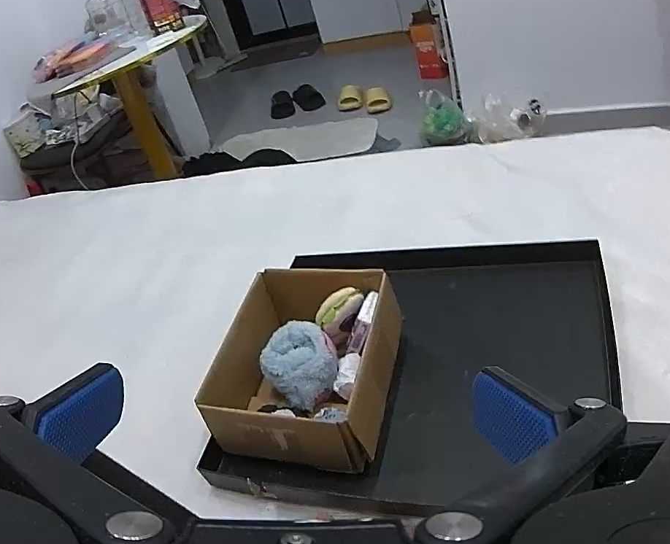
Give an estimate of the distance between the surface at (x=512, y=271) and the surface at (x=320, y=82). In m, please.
2.18 meters

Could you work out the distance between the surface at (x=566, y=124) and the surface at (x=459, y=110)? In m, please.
0.38 meters

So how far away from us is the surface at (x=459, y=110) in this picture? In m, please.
1.78 meters

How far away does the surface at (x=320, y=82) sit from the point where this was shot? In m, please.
2.59 meters

